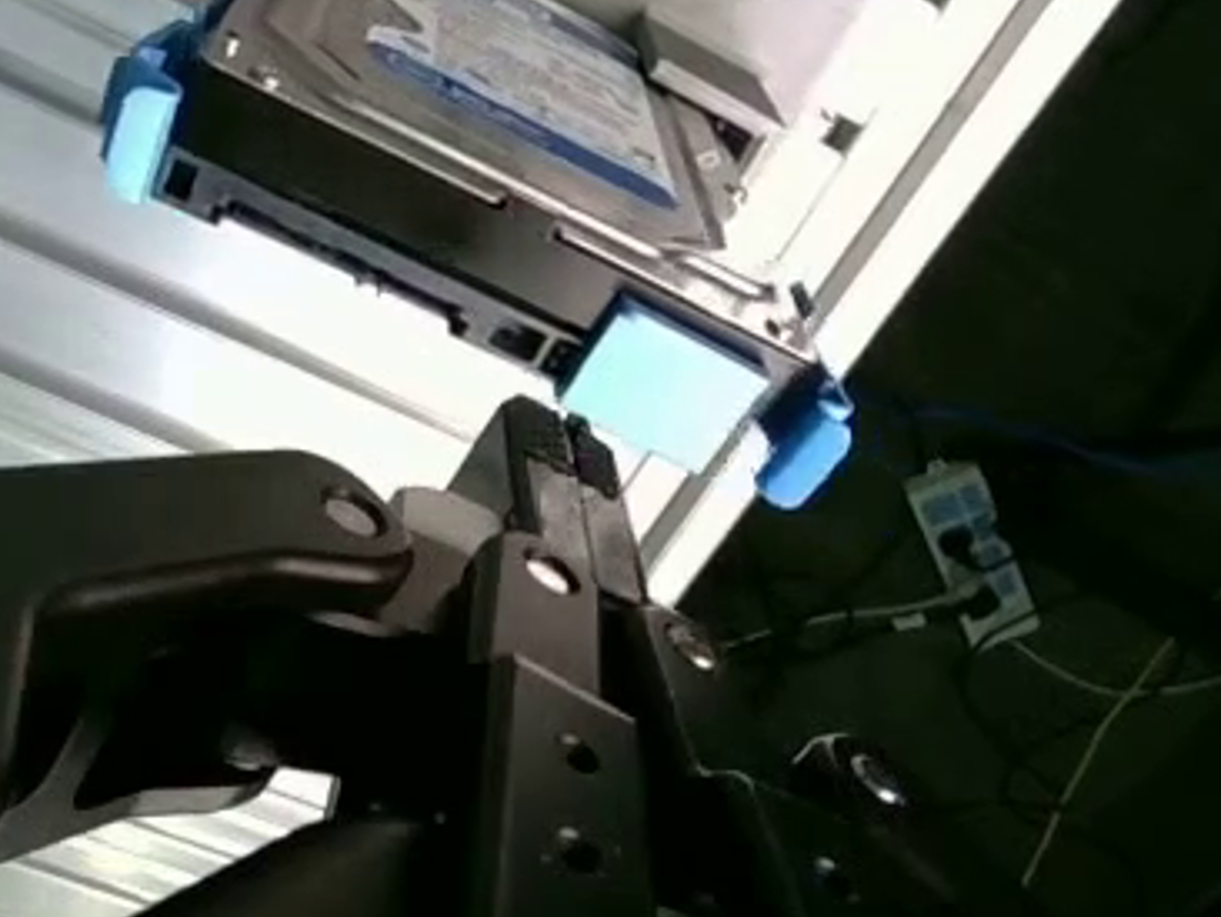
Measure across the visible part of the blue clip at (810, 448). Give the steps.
Actual size ≈ 1.4 cm
Edge pixels: (770, 408), (834, 472)
Size in the image = √((834 − 770)² + (472 − 408)²) = 91 px
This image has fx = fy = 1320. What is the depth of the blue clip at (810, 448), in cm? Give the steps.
Distance = focal length × actual size / size in the image = 1320 × 1.4 / 91 = 20.3 cm
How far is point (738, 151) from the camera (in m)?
0.29
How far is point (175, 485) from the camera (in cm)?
10.5
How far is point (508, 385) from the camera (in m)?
0.38
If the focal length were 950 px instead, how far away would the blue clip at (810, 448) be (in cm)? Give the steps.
Distance = focal length × actual size / size in the image = 950 × 1.4 / 91 = 14.6 cm
